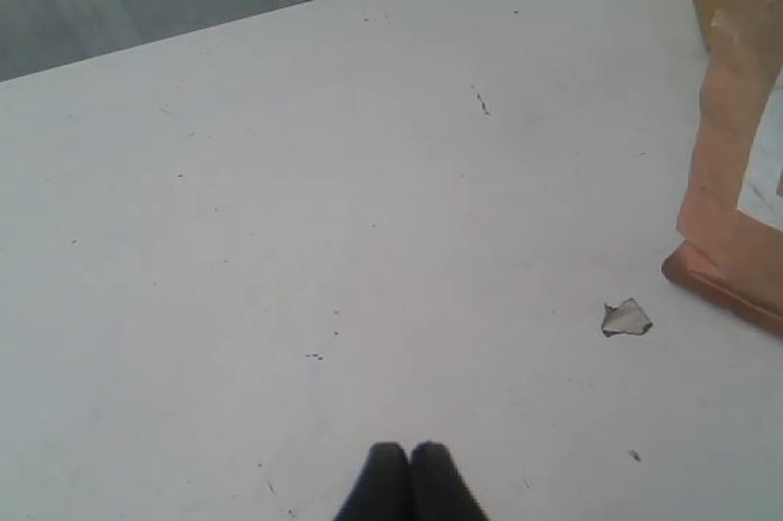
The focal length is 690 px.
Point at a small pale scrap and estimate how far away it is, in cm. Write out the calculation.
Location: (625, 319)
Endpoints: (603, 318), (647, 316)
Size in the image = sqrt((647 - 603)^2 + (318 - 316)^2) = 44 px
Actual size ≈ 1.9 cm
Distance from the camera = focal length * actual size / size in the image = 690 * 1.9 / 44 = 29.8 cm
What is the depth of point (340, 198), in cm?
42.7
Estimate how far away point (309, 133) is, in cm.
49.1
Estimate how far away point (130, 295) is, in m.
0.398
